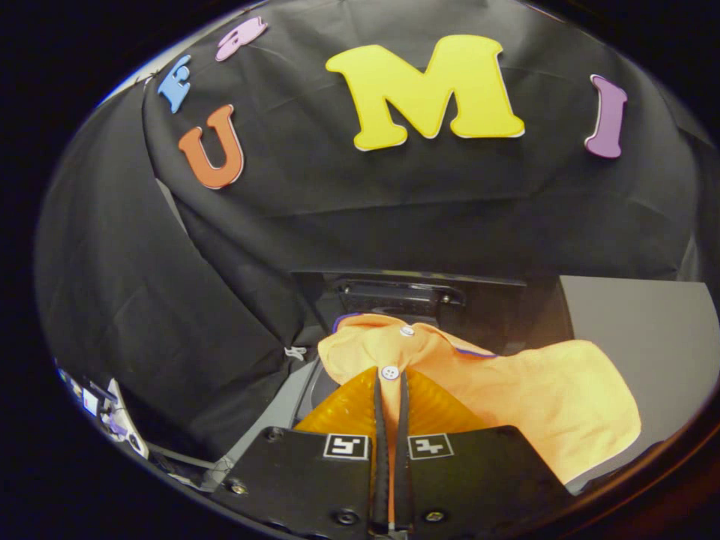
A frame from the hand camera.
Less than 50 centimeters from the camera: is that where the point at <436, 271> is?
Nope.
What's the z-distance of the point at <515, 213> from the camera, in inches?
19.2
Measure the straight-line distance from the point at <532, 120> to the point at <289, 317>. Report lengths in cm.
133.2
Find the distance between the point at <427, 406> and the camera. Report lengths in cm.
8.4
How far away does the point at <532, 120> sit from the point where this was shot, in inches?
11.7
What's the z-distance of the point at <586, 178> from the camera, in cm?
33.1
